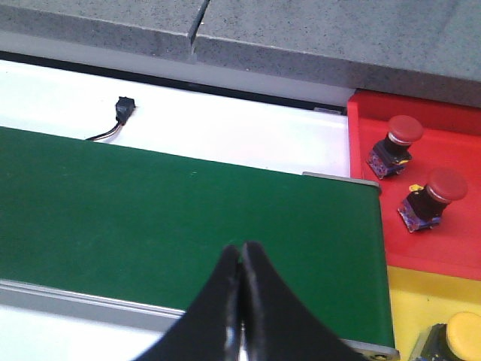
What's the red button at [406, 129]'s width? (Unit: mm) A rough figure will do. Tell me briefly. It's about 35 millimeters across.
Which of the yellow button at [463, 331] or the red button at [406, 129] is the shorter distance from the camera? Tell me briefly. The yellow button is in front.
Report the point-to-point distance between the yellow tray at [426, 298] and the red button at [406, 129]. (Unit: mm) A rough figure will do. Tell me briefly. Best guess: 174 millimeters.
